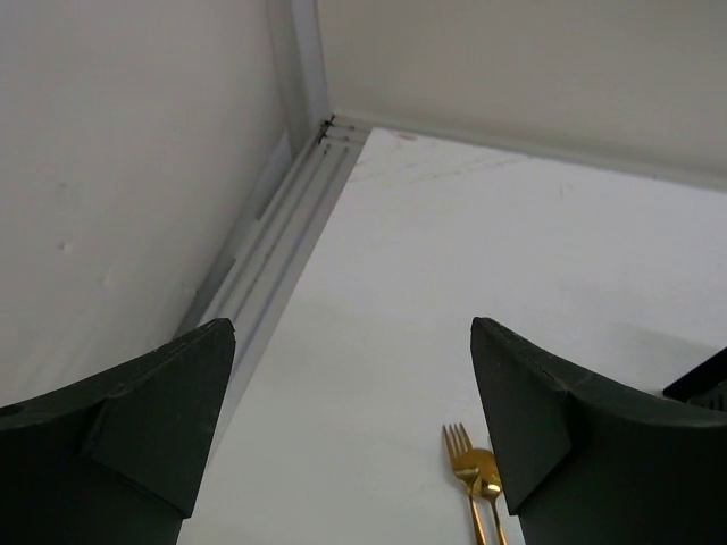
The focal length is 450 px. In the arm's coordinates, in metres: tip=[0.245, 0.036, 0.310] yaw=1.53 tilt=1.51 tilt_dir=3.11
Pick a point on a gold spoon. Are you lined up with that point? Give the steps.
Gold spoon: at (491, 488)
Going straight down, the gripper lands at: (370, 493)
Gap right in the image ≈ 0.108 m
Gap up in the image ≈ 0.002 m
Image right, in the arm's axes = (cos(yaw), sin(yaw)) = (cos(1.53), sin(1.53)) = (0.041, 0.999)
Image up, in the arm's axes = (-sin(yaw), cos(yaw)) = (-0.999, 0.041)
Move = gap right × image right + gap up × image up = 0.108 × (0.041, 0.999) + 0.002 × (-0.999, 0.041) = (0.002, 0.108) m
Target = tip + move = (0.245, 0.036) + (0.002, 0.108) = (0.247, 0.144) m
Length of the move = √(0.002² + 0.108²) = 0.108 m
Lined up (within 0.02 m)? 0.108 ≥ 0.02, so no
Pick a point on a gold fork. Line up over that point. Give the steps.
Gold fork: at (462, 460)
Going straight down, the gripper lands at: (370, 493)
Gap right in the image ≈ 0.085 m
Gap up in the image ≈ 0.026 m
Image right, in the arm's axes = (cos(yaw), sin(yaw)) = (cos(1.53), sin(1.53)) = (0.041, 0.999)
Image up, in the arm's axes = (-sin(yaw), cos(yaw)) = (-0.999, 0.041)
Move = gap right × image right + gap up × image up = 0.085 × (0.041, 0.999) + 0.026 × (-0.999, 0.041) = (-0.022, 0.086) m
Target = tip + move = (0.245, 0.036) + (-0.022, 0.086) = (0.223, 0.122) m
Length of the move = √((-0.022)² + 0.086²) = 0.089 m
Already lined up (within 0.02 m)? 0.089 ≥ 0.02, so no
